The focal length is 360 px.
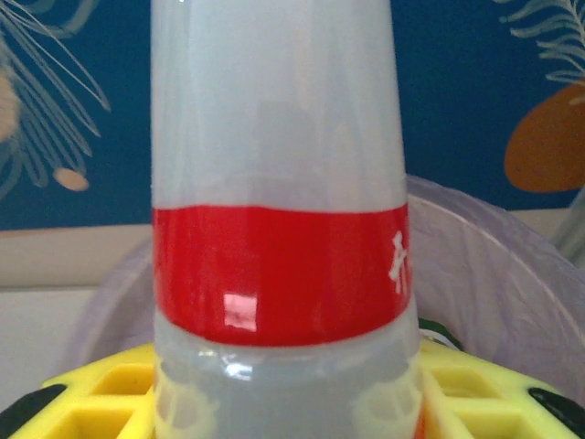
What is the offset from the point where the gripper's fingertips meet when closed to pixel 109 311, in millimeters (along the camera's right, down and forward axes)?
(-108, 20, 116)

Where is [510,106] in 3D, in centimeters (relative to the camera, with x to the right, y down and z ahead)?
(20.6, -10.6, 33.4)

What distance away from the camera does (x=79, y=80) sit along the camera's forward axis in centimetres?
33.3

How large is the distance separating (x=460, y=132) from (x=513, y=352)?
0.725 feet

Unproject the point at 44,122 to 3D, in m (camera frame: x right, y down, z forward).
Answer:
(-0.256, -0.101, 0.369)

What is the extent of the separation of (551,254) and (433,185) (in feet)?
0.252

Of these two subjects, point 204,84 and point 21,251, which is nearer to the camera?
point 204,84

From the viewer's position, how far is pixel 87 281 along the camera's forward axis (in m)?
0.597

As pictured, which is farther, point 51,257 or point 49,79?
point 51,257

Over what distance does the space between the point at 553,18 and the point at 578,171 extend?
0.189 meters

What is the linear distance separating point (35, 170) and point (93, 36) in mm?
206

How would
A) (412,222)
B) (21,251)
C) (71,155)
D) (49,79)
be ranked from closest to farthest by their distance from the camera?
(412,222)
(49,79)
(71,155)
(21,251)

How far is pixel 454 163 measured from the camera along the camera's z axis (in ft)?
1.269

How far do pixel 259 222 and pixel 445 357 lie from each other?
5.2 centimetres

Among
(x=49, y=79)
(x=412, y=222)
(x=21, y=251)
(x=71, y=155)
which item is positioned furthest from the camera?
(x=21, y=251)

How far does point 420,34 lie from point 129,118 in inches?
11.12

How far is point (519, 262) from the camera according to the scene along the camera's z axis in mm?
207

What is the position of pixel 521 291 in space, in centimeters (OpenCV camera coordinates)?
(13.5, 4.2, 20.9)

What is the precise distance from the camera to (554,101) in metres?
0.328

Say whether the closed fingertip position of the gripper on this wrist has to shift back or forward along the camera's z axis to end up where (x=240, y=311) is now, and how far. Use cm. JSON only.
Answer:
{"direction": "back", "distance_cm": 4.1}

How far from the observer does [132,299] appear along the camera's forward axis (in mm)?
225

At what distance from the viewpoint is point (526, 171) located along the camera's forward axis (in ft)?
1.286

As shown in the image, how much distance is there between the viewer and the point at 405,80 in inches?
12.55

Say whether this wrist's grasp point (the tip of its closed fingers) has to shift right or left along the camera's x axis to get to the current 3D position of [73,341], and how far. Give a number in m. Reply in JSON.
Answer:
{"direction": "left", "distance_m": 0.120}

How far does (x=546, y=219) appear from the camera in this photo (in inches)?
17.71

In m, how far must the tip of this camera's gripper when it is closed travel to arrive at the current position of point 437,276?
0.210

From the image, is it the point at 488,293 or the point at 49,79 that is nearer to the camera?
the point at 488,293
